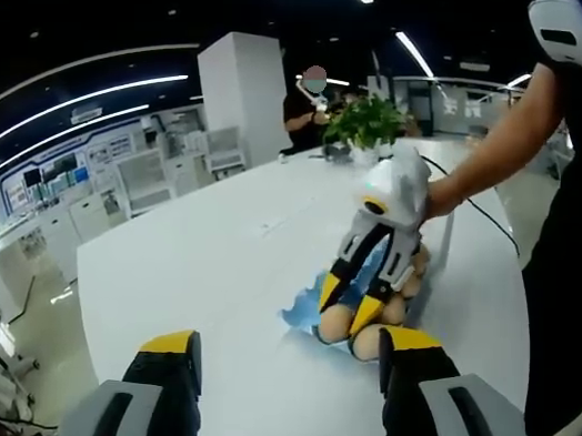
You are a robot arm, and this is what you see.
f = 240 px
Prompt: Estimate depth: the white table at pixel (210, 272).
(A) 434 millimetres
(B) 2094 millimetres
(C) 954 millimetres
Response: (A) 434 millimetres

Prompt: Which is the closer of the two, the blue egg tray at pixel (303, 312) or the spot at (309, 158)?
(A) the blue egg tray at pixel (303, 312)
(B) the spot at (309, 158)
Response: (A) the blue egg tray at pixel (303, 312)

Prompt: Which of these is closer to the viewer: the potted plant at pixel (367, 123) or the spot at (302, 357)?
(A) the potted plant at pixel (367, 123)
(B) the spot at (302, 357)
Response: (B) the spot at (302, 357)

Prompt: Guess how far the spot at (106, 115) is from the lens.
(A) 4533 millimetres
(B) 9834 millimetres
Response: (A) 4533 millimetres

